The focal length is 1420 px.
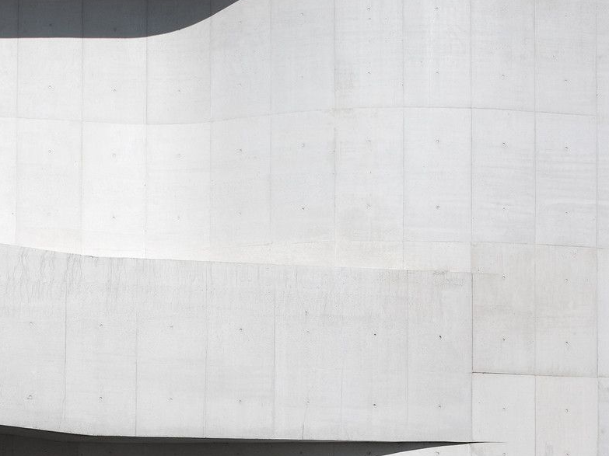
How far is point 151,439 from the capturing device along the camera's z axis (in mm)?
18020

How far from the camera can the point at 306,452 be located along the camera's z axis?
1874 cm

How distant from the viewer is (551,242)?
19.3m

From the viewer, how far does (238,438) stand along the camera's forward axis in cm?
1800

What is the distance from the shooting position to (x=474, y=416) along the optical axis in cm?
1872

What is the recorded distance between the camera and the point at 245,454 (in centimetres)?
1897

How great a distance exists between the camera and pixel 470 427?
61.2 feet

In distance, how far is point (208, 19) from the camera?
65.7 ft

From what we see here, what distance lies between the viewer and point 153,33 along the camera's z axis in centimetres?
2018
